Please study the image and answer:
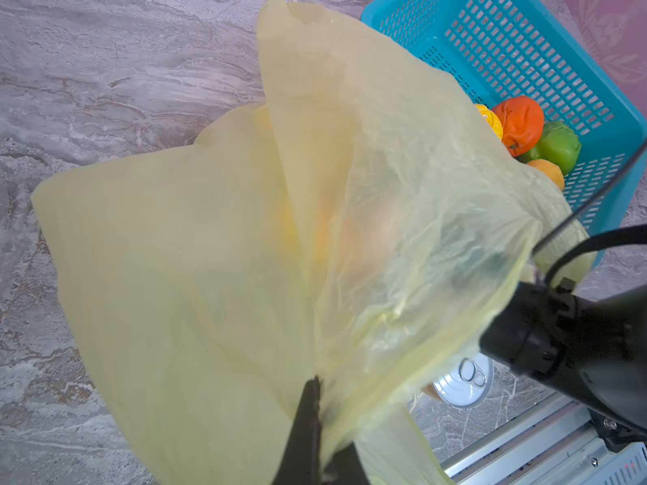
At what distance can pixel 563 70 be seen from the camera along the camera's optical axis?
14.87 inches

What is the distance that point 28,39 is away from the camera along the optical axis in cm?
28.9

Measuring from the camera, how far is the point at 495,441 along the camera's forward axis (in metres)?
0.335

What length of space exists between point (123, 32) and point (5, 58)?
0.116 meters

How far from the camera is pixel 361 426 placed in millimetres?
74

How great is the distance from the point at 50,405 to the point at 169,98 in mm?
307

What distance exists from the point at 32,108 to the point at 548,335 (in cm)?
48.3

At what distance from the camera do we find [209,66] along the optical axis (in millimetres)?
336

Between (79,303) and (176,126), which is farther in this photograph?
(176,126)

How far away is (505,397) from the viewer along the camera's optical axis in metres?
0.350

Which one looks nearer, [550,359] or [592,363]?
[592,363]

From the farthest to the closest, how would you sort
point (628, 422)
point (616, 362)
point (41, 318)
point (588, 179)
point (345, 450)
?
point (588, 179) > point (41, 318) > point (628, 422) > point (616, 362) > point (345, 450)

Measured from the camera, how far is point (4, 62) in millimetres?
279

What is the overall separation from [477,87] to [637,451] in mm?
538

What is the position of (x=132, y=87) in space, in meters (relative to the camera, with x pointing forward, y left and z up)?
(0.307, 0.219, 0.166)

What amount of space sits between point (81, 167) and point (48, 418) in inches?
8.53

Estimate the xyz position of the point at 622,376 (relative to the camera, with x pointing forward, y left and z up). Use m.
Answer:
(0.113, -0.121, -0.051)

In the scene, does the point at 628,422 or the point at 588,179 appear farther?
the point at 588,179

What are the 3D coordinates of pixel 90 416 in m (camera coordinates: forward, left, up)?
(0.242, 0.207, -0.145)

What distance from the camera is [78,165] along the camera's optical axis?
27.8 centimetres

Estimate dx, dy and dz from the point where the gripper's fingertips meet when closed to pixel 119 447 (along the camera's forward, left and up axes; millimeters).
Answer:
(148, 180, -121)

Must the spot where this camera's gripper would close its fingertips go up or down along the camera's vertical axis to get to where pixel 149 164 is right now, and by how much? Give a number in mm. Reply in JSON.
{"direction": "up", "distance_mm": 127}

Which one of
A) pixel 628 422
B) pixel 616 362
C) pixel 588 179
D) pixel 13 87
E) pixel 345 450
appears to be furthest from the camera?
pixel 588 179

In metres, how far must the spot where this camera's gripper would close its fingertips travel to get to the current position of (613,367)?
0.124

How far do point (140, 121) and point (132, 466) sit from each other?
32.0 cm

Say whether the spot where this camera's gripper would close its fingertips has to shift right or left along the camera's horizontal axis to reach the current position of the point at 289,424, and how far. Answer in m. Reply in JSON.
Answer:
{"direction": "left", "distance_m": 0.027}

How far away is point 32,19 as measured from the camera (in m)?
0.294
